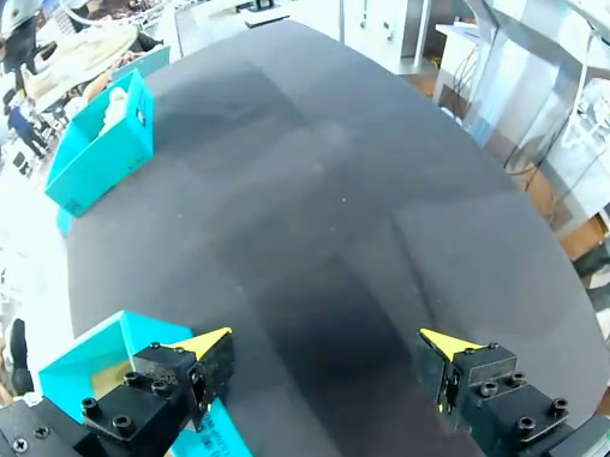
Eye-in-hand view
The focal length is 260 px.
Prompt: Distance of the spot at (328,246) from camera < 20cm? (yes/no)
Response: No.

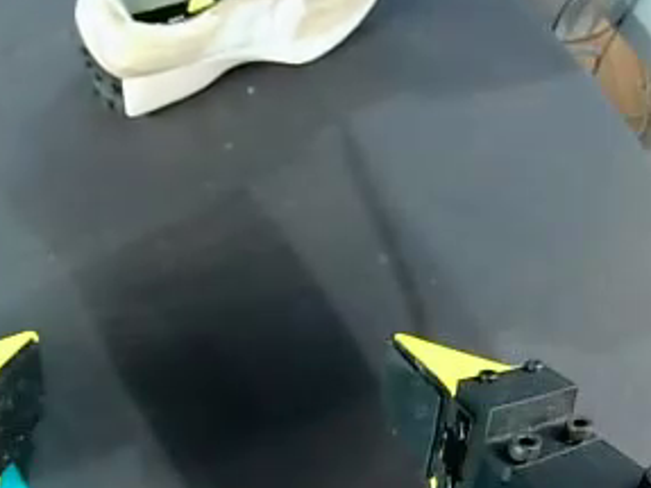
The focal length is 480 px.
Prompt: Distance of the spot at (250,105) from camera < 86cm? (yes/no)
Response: Yes.

